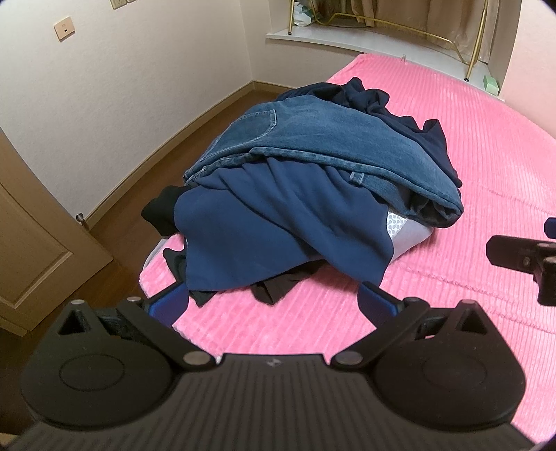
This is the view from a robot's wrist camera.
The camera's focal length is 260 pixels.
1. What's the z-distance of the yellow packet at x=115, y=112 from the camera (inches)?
not visible
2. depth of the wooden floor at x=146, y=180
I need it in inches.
53.9 in
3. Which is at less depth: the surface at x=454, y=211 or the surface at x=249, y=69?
the surface at x=454, y=211
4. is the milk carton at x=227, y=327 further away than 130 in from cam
not found
